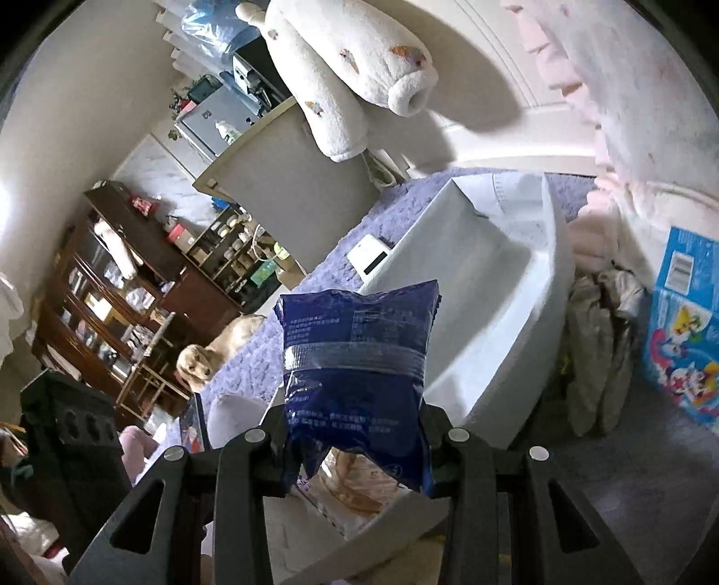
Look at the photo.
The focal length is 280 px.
Query: Which is nearer to the camera, would you say: the spot at [392, 212] or the spot at [568, 160]? Tell me briefly.
Result: The closer one is the spot at [568, 160].
Query: the depth at the spot at [343, 312]? No need to be exact. Tell me briefly.
Result: Depth: 96 millimeters.
Query: How far from the camera would you say the spot at [192, 365] is? No need to be exact. Tell me briefly.
Result: Around 1475 millimeters.
Query: How far do you reckon the spot at [343, 312] is from the spot at [540, 363]? No need to be exact. Tell me briefly.
Result: Somewhere around 102 millimeters.
Query: the spot at [140, 297] or the spot at [540, 363] nearer to camera
Tell me briefly.
Result: Looks like the spot at [540, 363].
Query: Give an estimate of the distance between the spot at [568, 160] and the spot at [390, 461]. No need to be exact. Tell me briefly.
Result: Looks like 397 millimeters.
Query: The spot at [140, 297] is how far from the spot at [192, 365]? No need to be exact. Tell me briefly.
Result: approx 1075 millimeters
